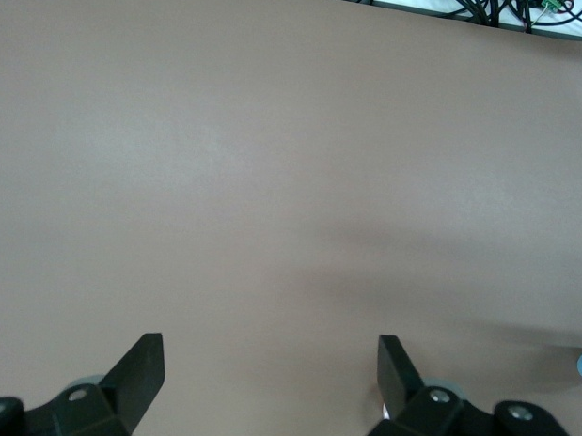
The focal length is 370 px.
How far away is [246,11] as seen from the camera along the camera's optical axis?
577mm

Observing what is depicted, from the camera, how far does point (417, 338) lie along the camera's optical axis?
617 mm

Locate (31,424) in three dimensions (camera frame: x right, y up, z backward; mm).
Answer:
(-73, -58, -102)

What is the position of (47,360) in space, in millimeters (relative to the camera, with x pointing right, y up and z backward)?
(-412, -241, -613)

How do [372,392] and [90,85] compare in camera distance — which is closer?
[90,85]

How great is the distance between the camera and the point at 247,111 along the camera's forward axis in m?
0.59

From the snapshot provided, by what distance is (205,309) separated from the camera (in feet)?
2.00

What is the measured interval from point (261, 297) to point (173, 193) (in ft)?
0.74

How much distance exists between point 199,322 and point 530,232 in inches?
22.75

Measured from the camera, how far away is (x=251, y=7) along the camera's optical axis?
0.58 m

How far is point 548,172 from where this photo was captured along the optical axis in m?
0.60

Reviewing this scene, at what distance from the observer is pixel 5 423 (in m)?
0.10

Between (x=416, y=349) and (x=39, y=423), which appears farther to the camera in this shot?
(x=416, y=349)

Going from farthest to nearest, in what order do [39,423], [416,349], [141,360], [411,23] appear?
1. [416,349]
2. [411,23]
3. [141,360]
4. [39,423]

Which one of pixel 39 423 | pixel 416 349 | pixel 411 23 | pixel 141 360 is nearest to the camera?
pixel 39 423

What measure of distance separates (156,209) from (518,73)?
2.073ft

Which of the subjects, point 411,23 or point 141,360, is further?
point 411,23

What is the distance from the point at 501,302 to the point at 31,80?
85.5 centimetres

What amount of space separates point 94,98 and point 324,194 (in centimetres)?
40.1

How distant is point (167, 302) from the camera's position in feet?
1.99

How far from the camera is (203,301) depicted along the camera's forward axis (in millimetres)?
608

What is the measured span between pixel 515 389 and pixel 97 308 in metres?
0.73

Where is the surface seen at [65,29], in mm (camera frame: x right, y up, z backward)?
(-357, 298, -575)
